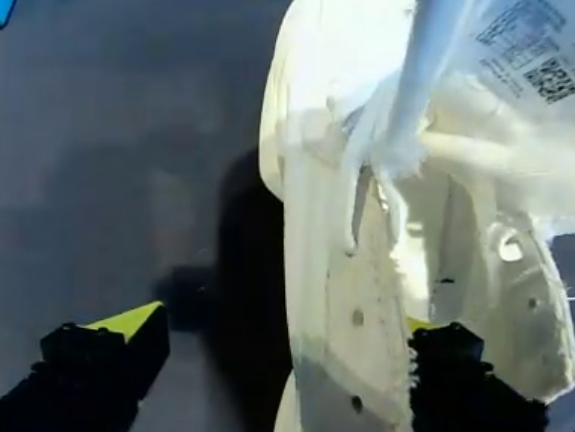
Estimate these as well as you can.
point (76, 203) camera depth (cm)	16
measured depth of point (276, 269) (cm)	16
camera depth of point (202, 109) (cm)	17
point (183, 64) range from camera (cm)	17
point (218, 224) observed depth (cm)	16
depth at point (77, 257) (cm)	16
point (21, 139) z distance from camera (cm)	17
